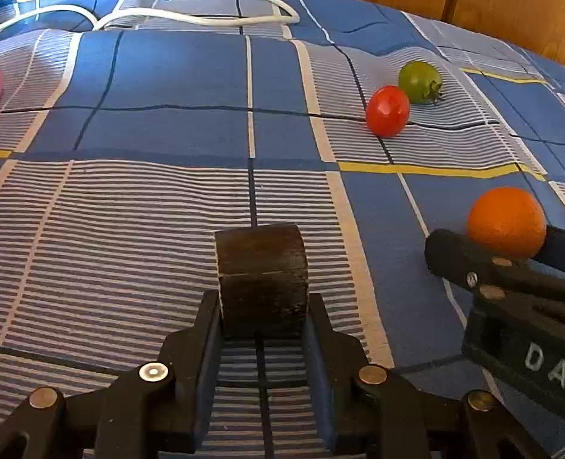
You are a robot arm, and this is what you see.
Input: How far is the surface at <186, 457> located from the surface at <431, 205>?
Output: About 15.3 cm.
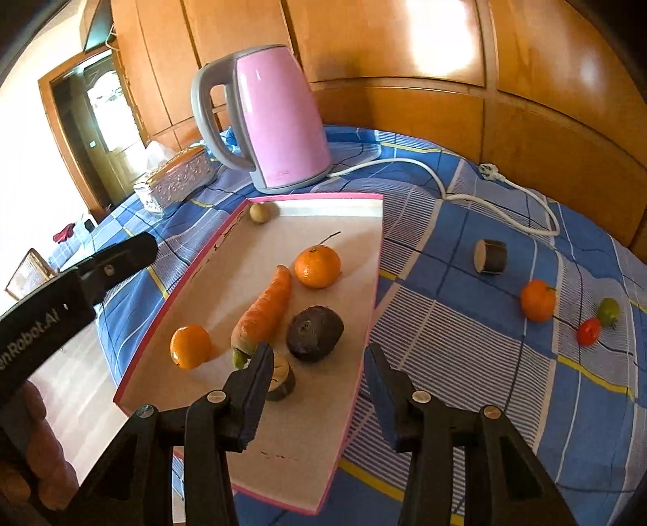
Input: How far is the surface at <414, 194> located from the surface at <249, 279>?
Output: About 21.7 cm.
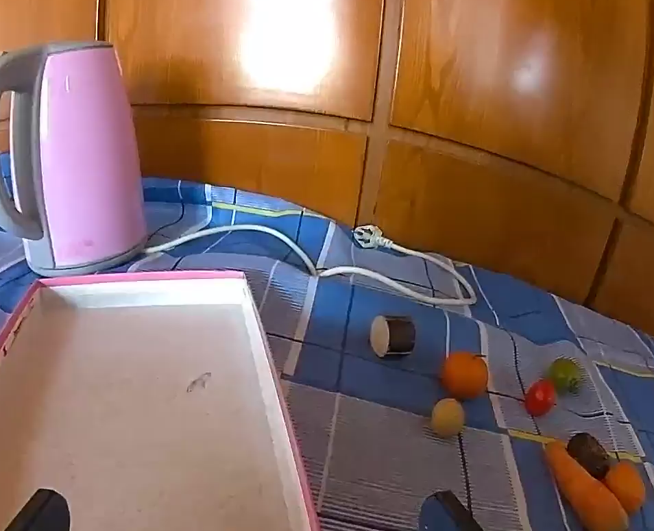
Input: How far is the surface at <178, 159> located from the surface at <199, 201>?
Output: About 7.2 cm.
